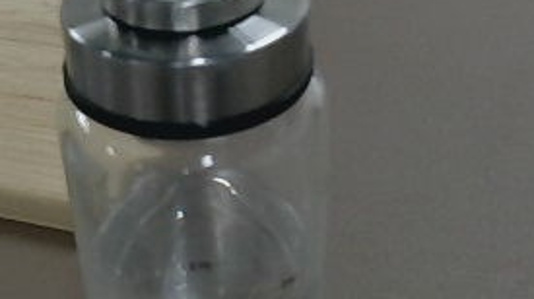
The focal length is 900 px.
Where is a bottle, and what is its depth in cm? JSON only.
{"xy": [189, 278], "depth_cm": 18.9}
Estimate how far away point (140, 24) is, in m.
0.168
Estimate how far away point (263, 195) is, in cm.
18.1
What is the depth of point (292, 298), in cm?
20.2
